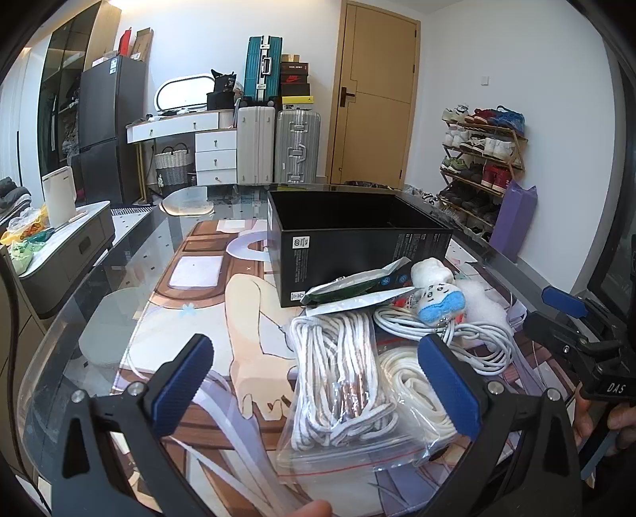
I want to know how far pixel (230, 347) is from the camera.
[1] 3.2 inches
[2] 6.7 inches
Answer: [2]
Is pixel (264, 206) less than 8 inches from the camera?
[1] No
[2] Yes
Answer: [1]
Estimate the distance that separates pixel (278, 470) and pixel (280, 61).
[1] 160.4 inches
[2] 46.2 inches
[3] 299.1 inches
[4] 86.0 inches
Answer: [4]
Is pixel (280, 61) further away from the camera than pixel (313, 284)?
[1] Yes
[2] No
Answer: [1]
